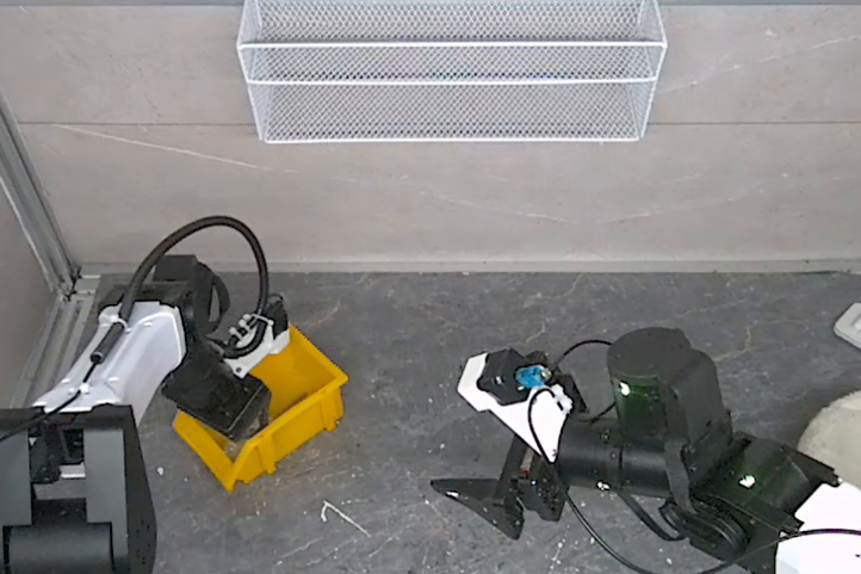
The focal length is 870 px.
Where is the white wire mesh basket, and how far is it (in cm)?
(326, 71), 102.9 cm
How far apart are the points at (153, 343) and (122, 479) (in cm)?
16.5
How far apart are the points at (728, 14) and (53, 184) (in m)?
0.874
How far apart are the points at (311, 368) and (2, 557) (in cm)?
50.6
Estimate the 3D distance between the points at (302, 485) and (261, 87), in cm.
44.5
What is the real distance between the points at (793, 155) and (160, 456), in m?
0.888
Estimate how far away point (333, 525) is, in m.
0.979
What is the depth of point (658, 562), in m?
0.956
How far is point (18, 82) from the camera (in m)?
1.044
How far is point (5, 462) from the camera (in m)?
0.562
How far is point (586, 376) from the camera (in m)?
1.115
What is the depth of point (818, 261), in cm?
127.4
